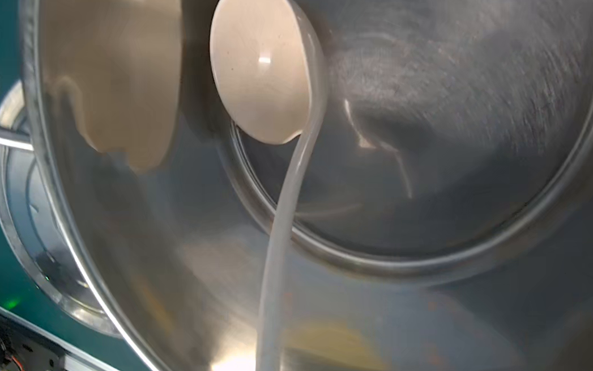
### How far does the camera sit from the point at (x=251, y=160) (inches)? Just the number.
11

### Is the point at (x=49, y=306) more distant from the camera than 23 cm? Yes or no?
Yes

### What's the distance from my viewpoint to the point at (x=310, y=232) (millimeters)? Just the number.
304

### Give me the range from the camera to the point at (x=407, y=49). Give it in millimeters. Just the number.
263

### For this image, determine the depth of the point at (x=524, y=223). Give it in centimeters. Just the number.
28

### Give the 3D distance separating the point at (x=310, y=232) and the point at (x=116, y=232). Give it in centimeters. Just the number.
17

